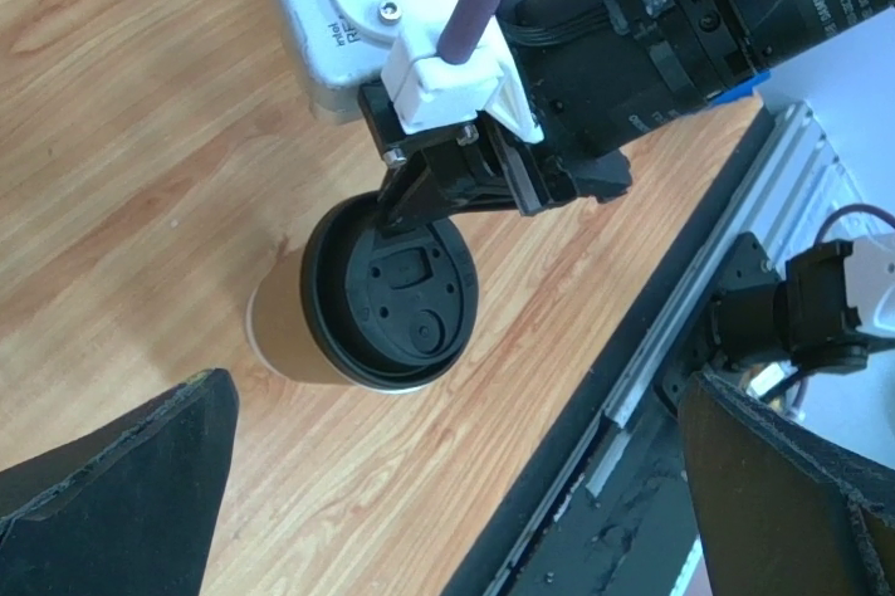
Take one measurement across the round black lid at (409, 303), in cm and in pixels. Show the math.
Actual span ≈ 7.9 cm
Opposite edges: (304, 265), (471, 326)
Span in pixels = √((471 − 304)² + (326 − 265)²) = 178 px
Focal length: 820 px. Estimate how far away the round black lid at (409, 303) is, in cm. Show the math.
Depth = focal length × actual span / span in pixels = 820 × 7.9 / 178 = 36.4 cm
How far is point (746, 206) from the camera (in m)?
0.731
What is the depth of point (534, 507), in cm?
52.5
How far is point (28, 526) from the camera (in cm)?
7.9
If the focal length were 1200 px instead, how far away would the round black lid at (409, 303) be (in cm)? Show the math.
Depth = focal length × actual span / span in pixels = 1200 × 7.9 / 178 = 53.3 cm
